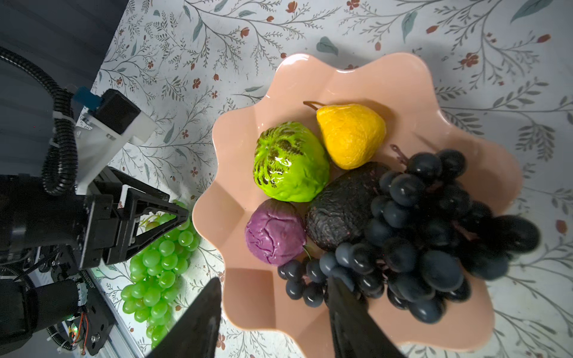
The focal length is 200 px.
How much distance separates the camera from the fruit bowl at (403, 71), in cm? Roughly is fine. It's roughly 16 centimeters from the lens.
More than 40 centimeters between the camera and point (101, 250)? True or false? false
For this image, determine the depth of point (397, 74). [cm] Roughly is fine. I'd say 16 centimeters.
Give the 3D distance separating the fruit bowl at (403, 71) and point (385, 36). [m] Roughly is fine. roughly 0.10 meters
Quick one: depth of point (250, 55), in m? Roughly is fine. I'd say 0.29 meters.
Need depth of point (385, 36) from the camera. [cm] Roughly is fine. 22 centimeters from the camera.
